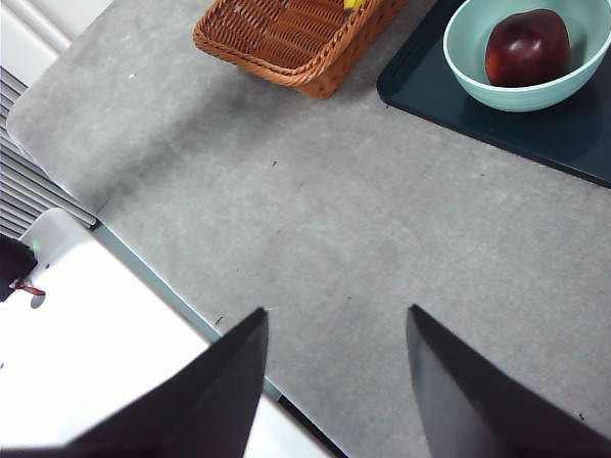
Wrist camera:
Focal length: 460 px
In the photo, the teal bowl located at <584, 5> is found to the right of the gripper.
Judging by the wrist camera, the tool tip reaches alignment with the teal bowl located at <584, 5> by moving up.
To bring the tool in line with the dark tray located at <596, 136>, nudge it right.
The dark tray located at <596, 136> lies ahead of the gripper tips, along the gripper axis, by 24cm.
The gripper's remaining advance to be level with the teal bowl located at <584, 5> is 28cm.
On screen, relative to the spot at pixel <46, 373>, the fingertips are higher.
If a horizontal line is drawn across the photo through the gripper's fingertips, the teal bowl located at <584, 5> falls above it.
